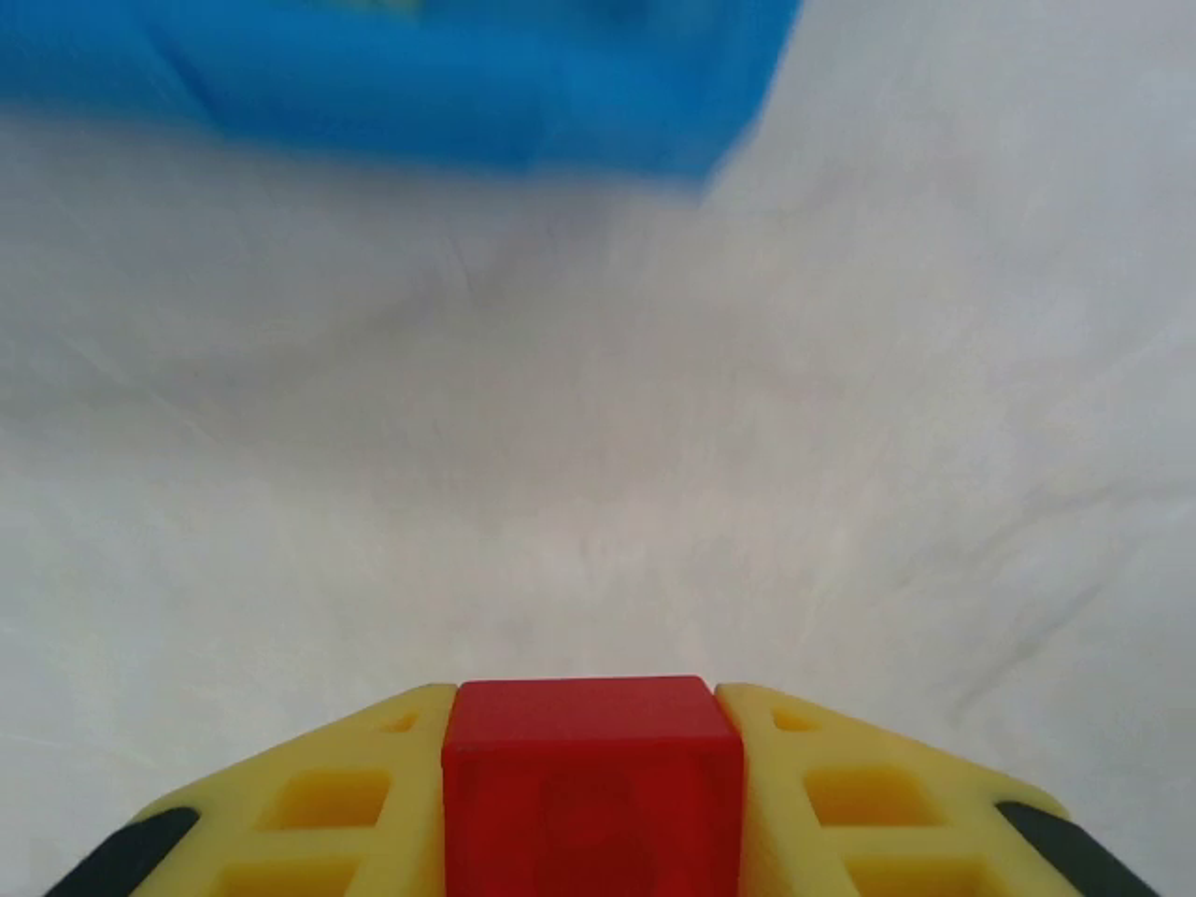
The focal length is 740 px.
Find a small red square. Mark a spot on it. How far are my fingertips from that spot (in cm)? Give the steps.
Where the fingertips would meet: at (593, 728), depth ≈ 9.3 cm
Small red square: at (591, 785), depth ≈ 6.9 cm
Forward = object depth − fingertip depth = 6.9 − 9.3 = -2.4 cm
Right of the fingertips ≈ 0.0 cm
Down from the fingertips ≈ -0.4 cm
Straight-line distance = √(forward² + right² + down²) = √((-2.4)² + 0.0² + (-0.4)²) = 2.4 cm
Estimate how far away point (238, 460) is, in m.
0.175
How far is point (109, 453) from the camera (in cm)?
17.0
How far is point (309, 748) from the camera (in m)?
0.072
